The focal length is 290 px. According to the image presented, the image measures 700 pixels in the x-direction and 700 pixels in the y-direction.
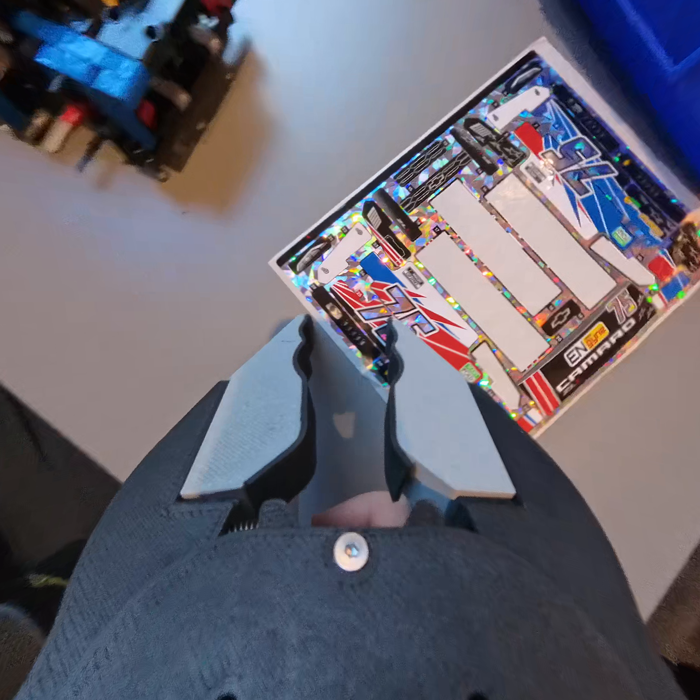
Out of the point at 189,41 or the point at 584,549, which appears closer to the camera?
the point at 584,549

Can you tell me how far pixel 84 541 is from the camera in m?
0.22

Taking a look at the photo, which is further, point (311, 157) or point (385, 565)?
point (311, 157)

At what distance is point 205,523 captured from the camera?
0.06 m

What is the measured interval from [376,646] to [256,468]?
0.128 feet

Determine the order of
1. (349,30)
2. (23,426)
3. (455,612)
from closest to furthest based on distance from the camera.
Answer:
1. (455,612)
2. (349,30)
3. (23,426)

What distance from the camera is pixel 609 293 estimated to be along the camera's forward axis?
0.517ft

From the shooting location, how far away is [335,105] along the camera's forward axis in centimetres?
16.2

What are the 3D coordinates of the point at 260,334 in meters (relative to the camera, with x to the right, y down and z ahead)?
(-0.047, -0.008, 0.154)

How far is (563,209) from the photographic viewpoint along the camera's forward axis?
161mm

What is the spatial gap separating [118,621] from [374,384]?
0.399 feet

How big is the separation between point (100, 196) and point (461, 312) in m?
0.20

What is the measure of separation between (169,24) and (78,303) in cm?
13.1

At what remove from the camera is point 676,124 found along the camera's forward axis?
15.4 cm

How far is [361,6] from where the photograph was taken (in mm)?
166

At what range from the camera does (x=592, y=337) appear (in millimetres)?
156

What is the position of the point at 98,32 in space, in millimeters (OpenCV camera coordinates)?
(-97, -123, 114)

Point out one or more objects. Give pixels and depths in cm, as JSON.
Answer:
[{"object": "shiny sticker sheet", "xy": [492, 246], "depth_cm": 15.9}, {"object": "blue bin", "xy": [644, 38], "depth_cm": 14.2}, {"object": "car", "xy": [94, 83], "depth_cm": 11.2}]
